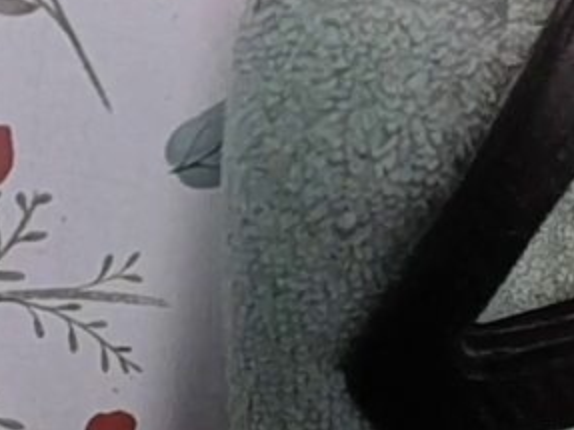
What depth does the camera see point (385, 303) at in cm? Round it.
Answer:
8
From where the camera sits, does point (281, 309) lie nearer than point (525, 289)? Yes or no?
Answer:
yes
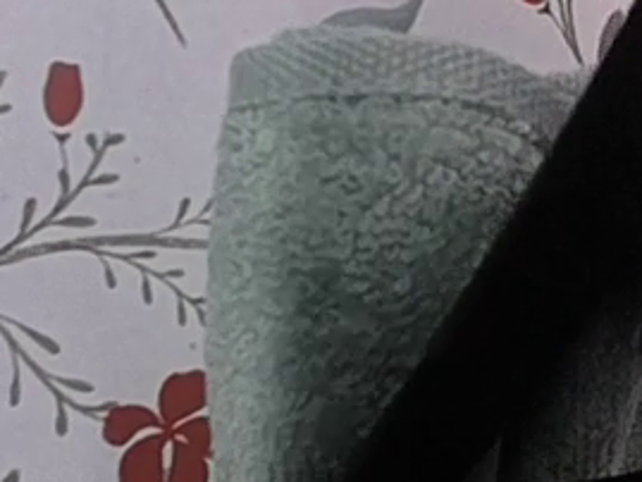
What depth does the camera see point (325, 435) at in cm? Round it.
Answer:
9
